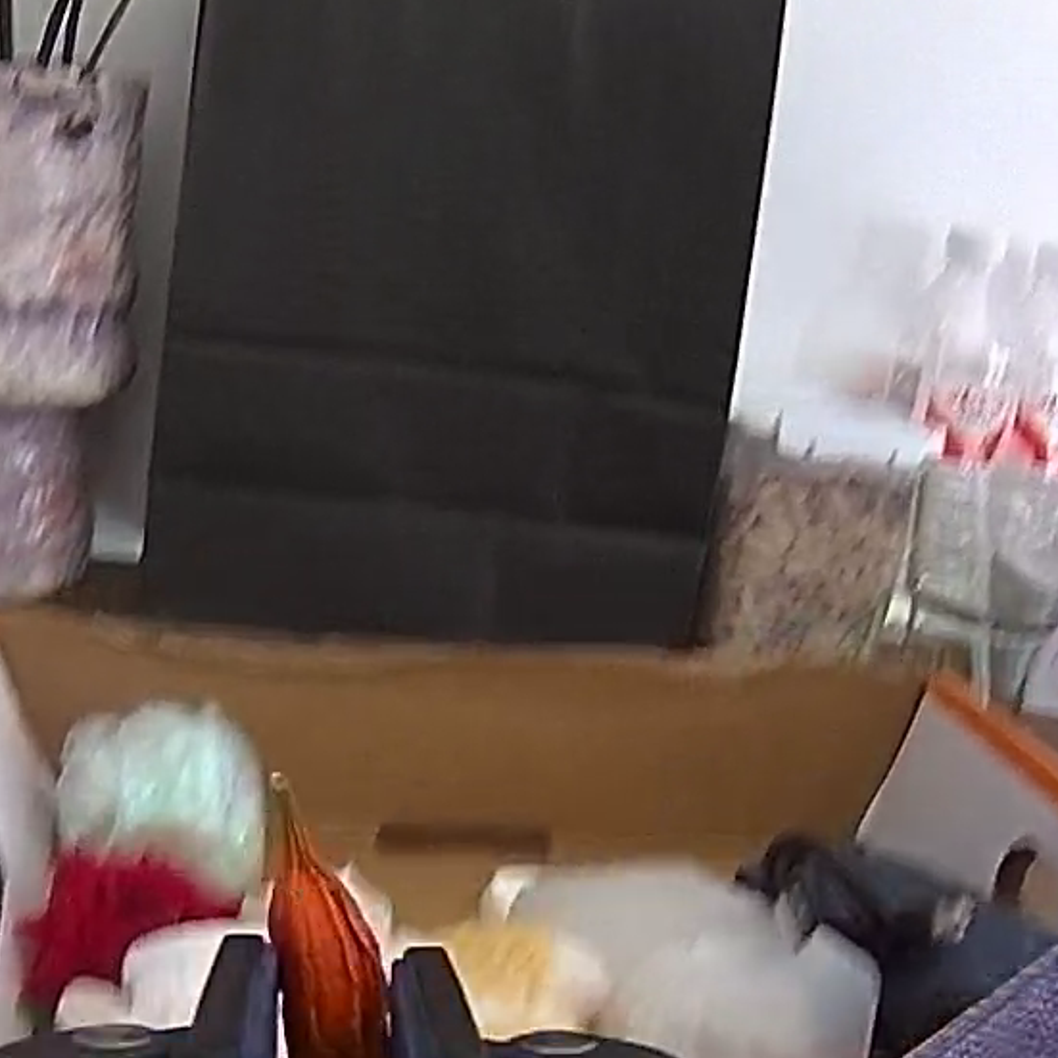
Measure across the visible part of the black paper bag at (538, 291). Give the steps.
Physical size ≈ 24.8 cm
Edges: (175, 251), (742, 314)
Size in the image = sqrt((742 - 175)^2 + (314 - 251)^2) = 570 px
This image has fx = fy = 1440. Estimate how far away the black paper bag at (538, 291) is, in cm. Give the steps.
Distance from the camera = focal length * physical size / size in the image = 1440 * 24.8 / 570 = 62.7 cm
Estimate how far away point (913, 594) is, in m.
0.664
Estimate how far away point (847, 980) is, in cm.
31.8
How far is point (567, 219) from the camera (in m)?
0.598
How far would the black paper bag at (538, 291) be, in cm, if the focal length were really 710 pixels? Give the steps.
Distance from the camera = focal length * physical size / size in the image = 710 * 24.8 / 570 = 30.9 cm
